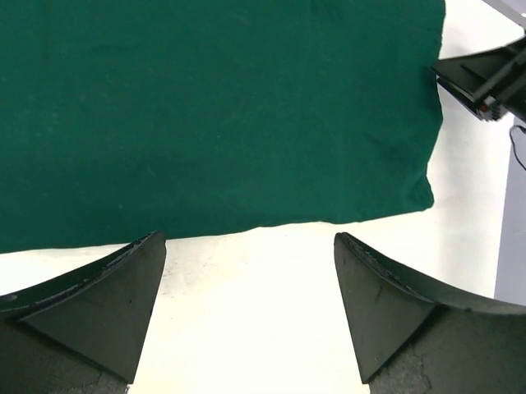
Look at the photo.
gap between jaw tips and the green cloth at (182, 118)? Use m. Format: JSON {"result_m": 0.171}
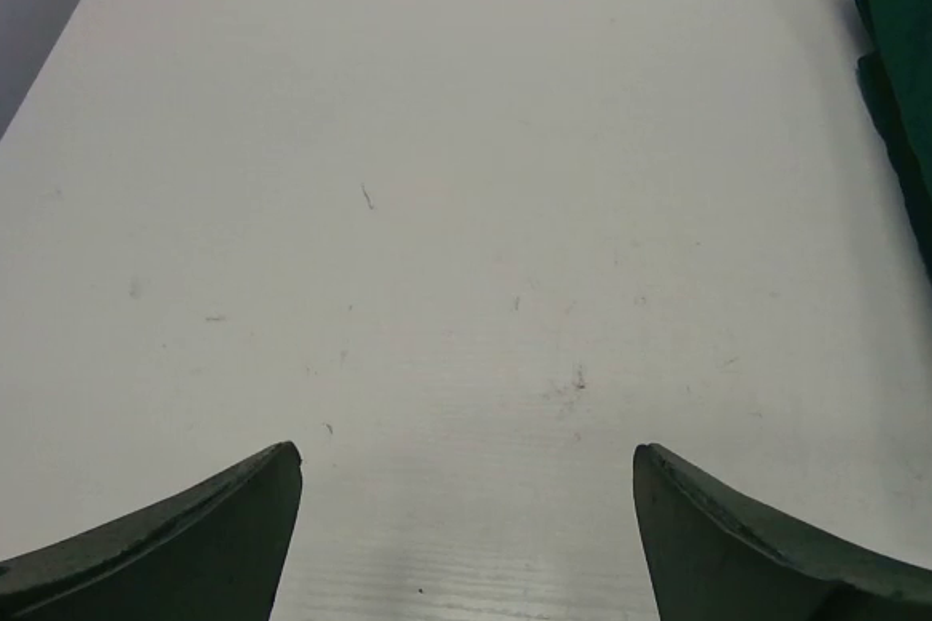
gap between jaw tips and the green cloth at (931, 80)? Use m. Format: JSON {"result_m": 0.282}
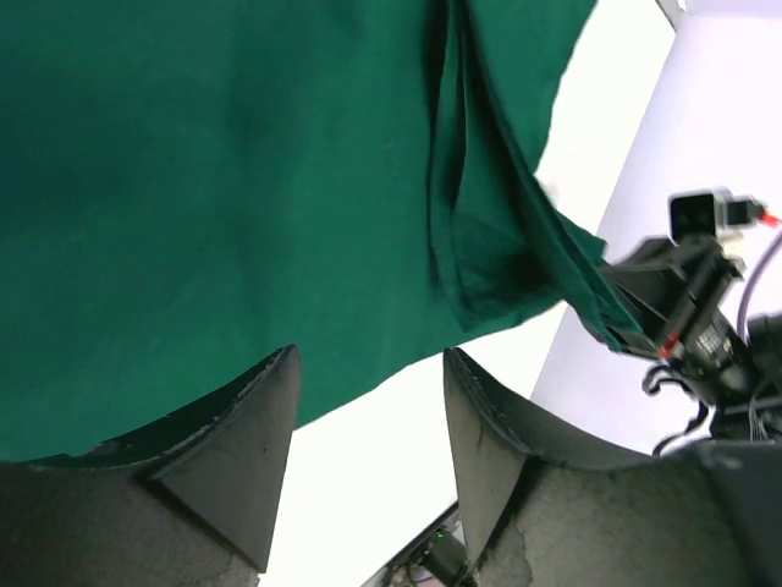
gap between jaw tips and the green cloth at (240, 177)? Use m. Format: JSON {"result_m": 0.111}
